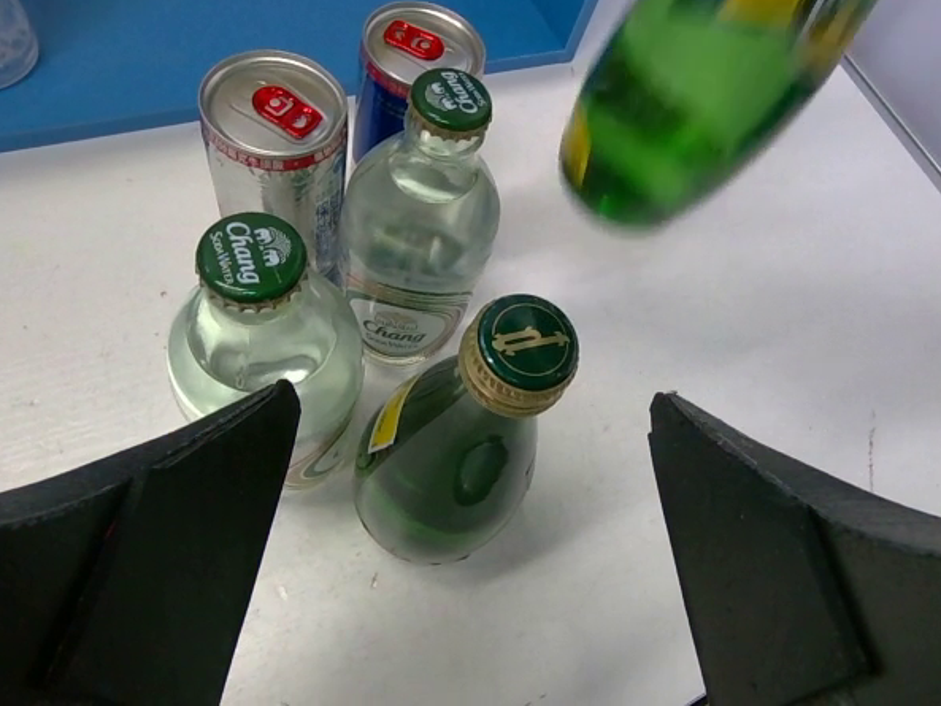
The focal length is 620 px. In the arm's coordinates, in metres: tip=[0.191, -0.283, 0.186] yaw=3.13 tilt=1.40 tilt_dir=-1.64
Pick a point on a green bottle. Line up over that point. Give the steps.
Green bottle: pixel (446, 451)
Spot straight below the gripper: (471, 403)
Error right in the picture: about 0.004 m
Error up in the picture: about 0.003 m
Picture right, in the arm's axes = (cos(yaw), sin(yaw)) = (cos(3.13), sin(3.13)) = (-1.000, 0.012)
Picture up, in the arm's axes = (-sin(yaw), cos(yaw)) = (-0.012, -1.000)
Move = error right * picture right + error up * picture up = 0.004 * (-1.000, 0.012) + 0.003 * (-0.012, -1.000) = (-0.004, -0.003) m
Target = tip + move = (0.191, -0.283) + (-0.004, -0.003) = (0.187, -0.286) m
Distance to move = sqrt((-0.004)^2 + (-0.003)^2) = 0.005 m
Lined up already (within 0.02 m)? 0.005 < 0.02, so yes
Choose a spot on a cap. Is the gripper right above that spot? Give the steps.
Cap: pixel (521, 348)
Spot straight below the gripper: (471, 403)
Error right in the picture: about 0.008 m
Error up in the picture: about 0.009 m
Picture right, in the arm's axes = (cos(yaw), sin(yaw)) = (cos(3.13), sin(3.13)) = (-1.000, 0.012)
Picture up, in the arm's axes = (-sin(yaw), cos(yaw)) = (-0.012, -1.000)
Move = error right * picture right + error up * picture up = 0.008 * (-1.000, 0.012) + 0.009 * (-0.012, -1.000) = (-0.008, -0.009) m
Target = tip + move = (0.191, -0.283) + (-0.008, -0.009) = (0.183, -0.292) m
Distance to move = sqrt((-0.008)^2 + (-0.009)^2) = 0.012 m
Lined up (within 0.02 m)? 0.012 < 0.02, so yes
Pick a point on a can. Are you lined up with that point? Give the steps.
Can: pixel (270, 103)
Spot straight below the gripper: (471, 403)
Error right in the picture: about -0.069 m
Error up in the picture: about 0.121 m
Picture right, in the arm's axes = (cos(yaw), sin(yaw)) = (cos(3.13), sin(3.13)) = (-1.000, 0.012)
Picture up, in the arm's axes = (-sin(yaw), cos(yaw)) = (-0.012, -1.000)
Move = error right * picture right + error up * picture up = -0.069 * (-1.000, 0.012) + 0.121 * (-0.012, -1.000) = (0.068, -0.122) m
Target = tip + move = (0.191, -0.283) + (0.068, -0.122) = (0.259, -0.405) m
Distance to move = sqrt(0.068^2 + (-0.122)^2) = 0.140 m
Lined up (within 0.02 m)? 0.140 >= 0.02, so no
